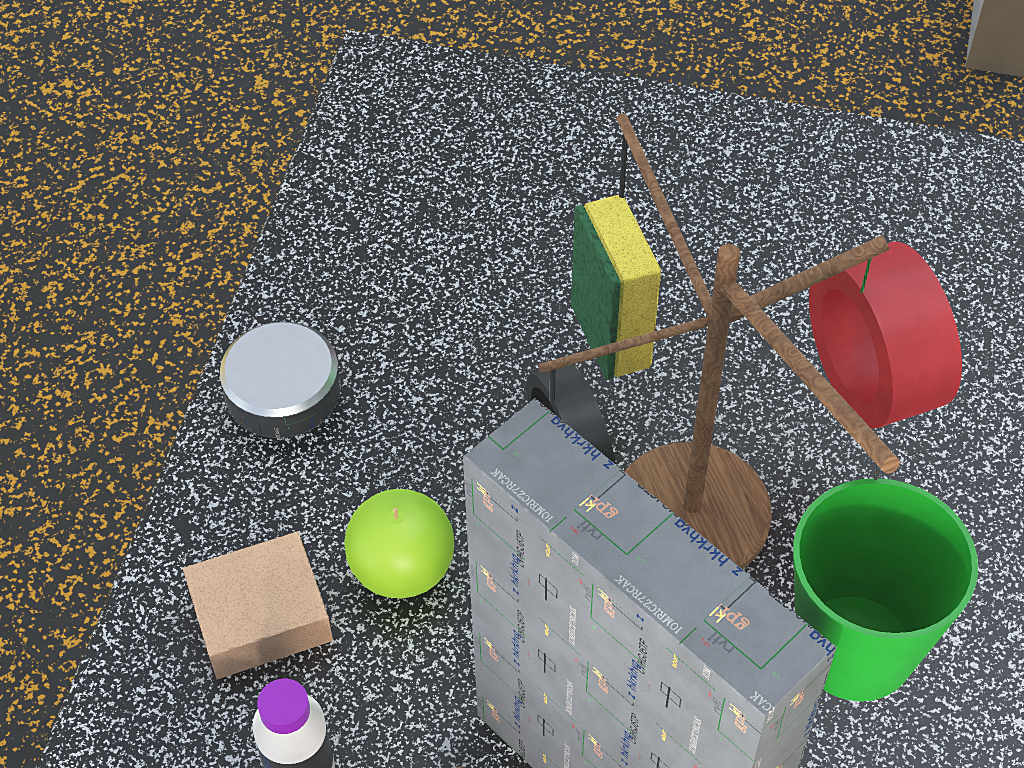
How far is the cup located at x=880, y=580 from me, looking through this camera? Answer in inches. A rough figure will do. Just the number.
37
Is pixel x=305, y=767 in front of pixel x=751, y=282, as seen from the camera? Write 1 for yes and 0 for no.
1
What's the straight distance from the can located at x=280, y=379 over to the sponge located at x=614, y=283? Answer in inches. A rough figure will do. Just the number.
11
